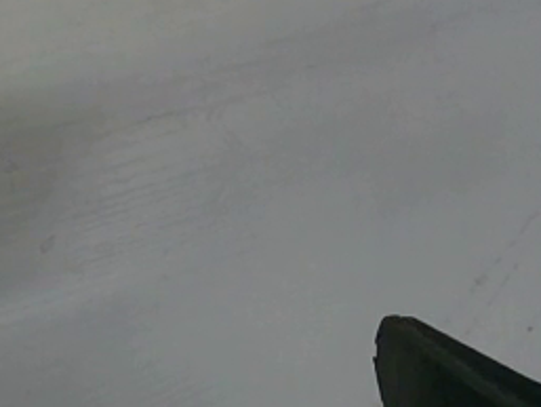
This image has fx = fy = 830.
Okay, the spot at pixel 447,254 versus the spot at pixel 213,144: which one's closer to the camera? the spot at pixel 213,144
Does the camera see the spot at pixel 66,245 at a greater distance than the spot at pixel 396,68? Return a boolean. false
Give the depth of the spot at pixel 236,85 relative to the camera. about 243 millimetres
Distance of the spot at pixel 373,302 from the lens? about 281 millimetres
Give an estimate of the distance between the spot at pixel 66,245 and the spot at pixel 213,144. about 52 millimetres
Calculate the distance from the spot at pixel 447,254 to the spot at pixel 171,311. about 102 millimetres
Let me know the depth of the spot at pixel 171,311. about 245 millimetres
